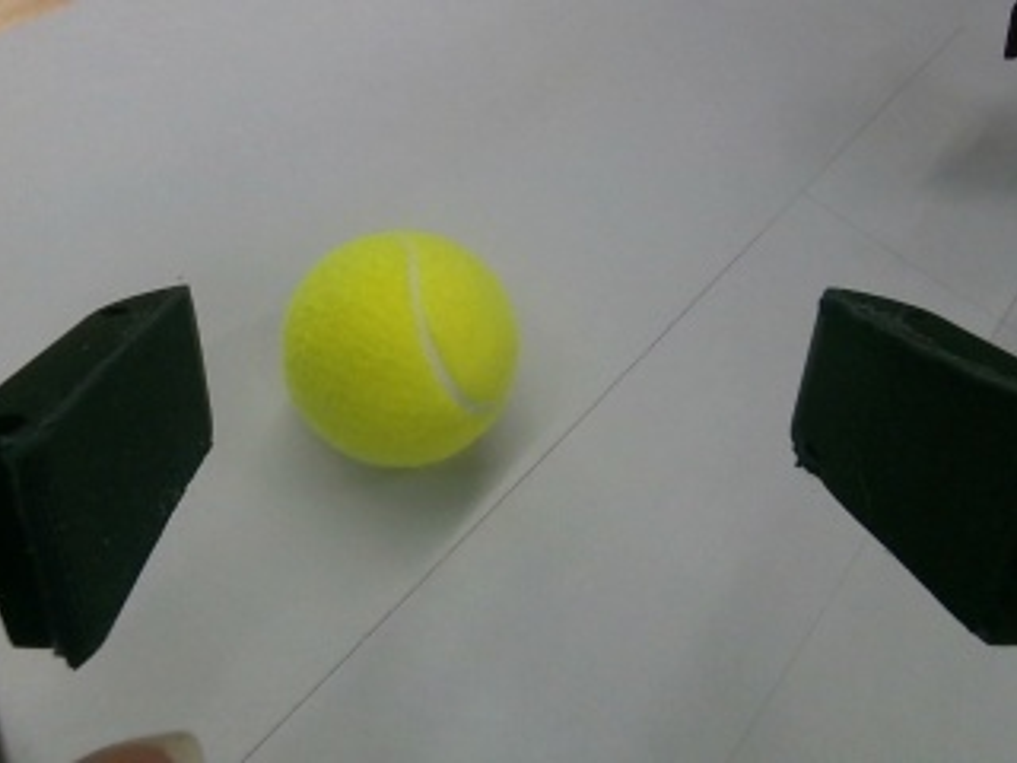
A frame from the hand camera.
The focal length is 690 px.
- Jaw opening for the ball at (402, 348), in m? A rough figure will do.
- It measures about 0.06 meters.
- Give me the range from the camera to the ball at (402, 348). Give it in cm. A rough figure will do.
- Approximately 17 centimeters.
